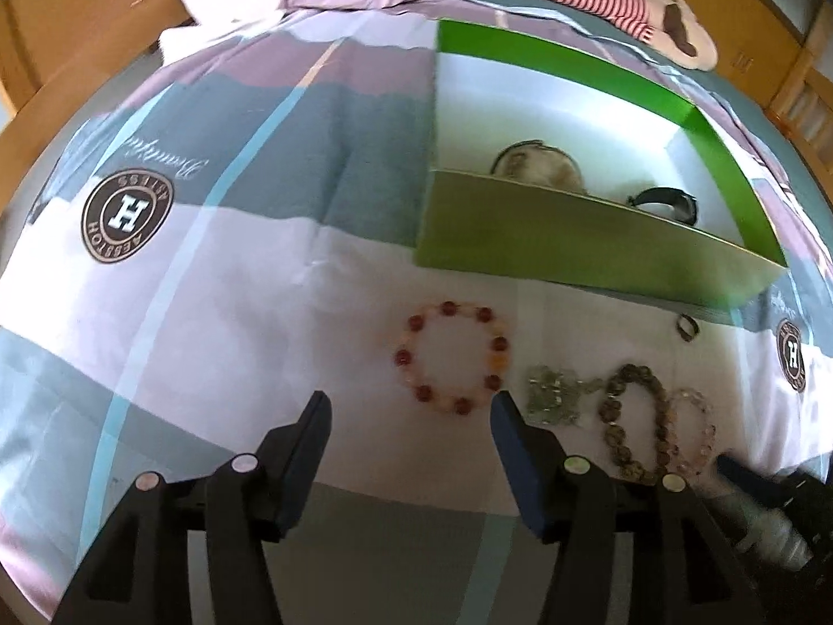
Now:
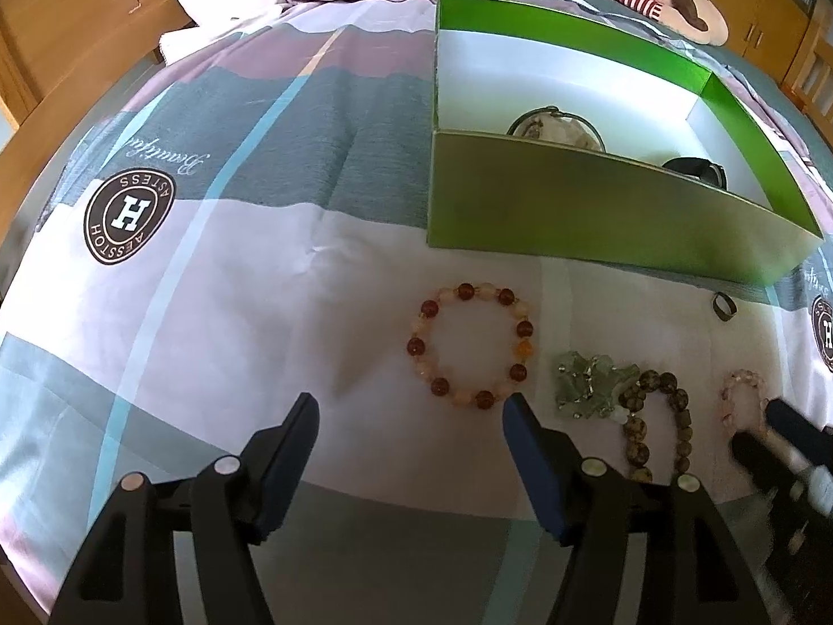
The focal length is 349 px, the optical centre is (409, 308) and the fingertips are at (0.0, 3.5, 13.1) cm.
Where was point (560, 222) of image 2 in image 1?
[537, 250]
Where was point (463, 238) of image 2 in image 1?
[447, 259]
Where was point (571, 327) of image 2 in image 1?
[543, 344]
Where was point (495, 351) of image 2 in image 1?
[473, 362]
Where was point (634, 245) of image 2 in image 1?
[605, 272]
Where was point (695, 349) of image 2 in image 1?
[657, 366]
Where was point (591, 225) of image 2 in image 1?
[566, 253]
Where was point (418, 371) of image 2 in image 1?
[404, 379]
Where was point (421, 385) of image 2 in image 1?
[407, 392]
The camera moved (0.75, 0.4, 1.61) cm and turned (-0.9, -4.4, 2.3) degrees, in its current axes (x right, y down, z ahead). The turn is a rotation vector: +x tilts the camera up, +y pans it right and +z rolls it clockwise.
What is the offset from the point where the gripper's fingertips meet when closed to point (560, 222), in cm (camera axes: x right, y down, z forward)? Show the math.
In image 1: (537, 250)
Lens distortion: too large to triangulate
Estimated depth: about 14.3 cm
Right of the camera: about 6.8 cm
Down from the camera: about -3.9 cm
From the fingertips = (right, down, depth) - fingertips = (6.8, -3.9, 14.3) - (0.0, 3.5, 13.1) = (6.8, -7.4, 1.2) cm
Between the fingers? no
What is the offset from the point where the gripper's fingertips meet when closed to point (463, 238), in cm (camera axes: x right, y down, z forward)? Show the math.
In image 1: (447, 259)
Lens distortion: too large to triangulate
Estimated depth: about 16.2 cm
Right of the camera: about 2.6 cm
Down from the camera: about -3.4 cm
From the fingertips = (right, down, depth) - fingertips = (2.6, -3.4, 16.2) - (0.0, 3.5, 13.1) = (2.6, -6.9, 3.1) cm
Between the fingers? no
